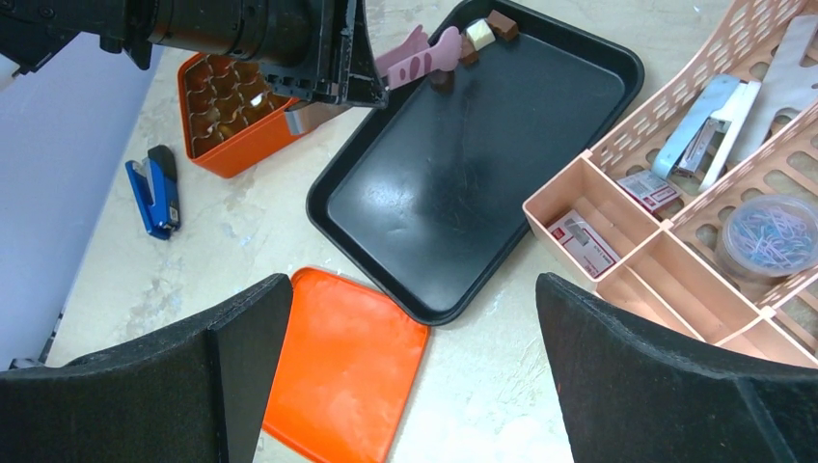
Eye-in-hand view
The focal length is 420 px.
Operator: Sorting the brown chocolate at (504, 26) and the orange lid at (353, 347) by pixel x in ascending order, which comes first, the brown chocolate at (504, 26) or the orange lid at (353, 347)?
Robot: The orange lid.
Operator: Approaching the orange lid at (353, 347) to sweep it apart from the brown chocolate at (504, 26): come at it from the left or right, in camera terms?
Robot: Right.
